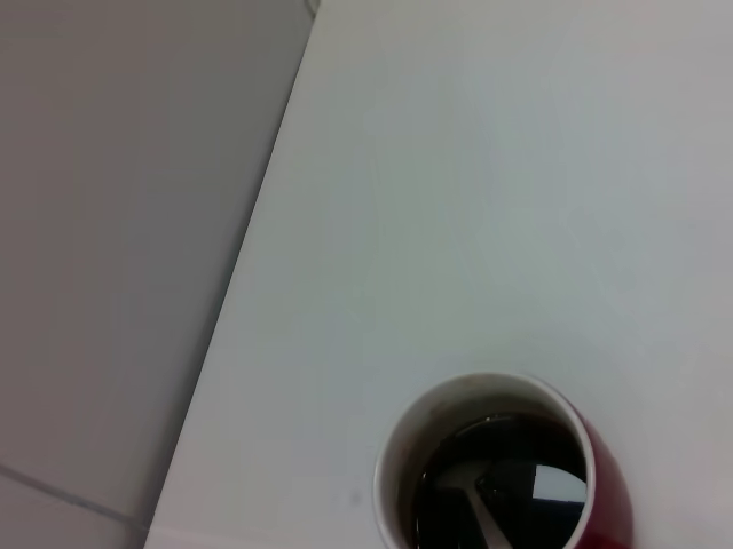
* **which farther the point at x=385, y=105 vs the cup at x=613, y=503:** point at x=385, y=105
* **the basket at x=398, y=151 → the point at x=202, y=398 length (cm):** Not in view.
